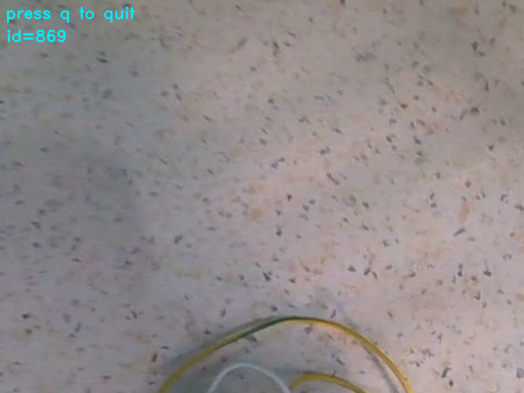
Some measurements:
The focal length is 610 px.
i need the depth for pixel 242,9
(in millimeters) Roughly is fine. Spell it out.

two hundred thirty-two millimetres

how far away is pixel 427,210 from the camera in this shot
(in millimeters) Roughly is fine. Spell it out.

two hundred thirty-two millimetres

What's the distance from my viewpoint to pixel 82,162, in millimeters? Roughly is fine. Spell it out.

two hundred fifteen millimetres

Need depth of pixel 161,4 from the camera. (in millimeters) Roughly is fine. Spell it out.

two hundred twenty-seven millimetres

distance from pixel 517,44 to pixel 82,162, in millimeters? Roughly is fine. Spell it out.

one hundred sixty-nine millimetres

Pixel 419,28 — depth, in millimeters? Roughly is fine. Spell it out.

two hundred forty-one millimetres

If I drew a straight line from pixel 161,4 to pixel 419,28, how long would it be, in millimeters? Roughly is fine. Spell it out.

ninety-seven millimetres

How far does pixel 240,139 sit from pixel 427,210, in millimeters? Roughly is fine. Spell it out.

seventy-three millimetres

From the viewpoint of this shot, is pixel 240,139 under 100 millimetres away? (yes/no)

no

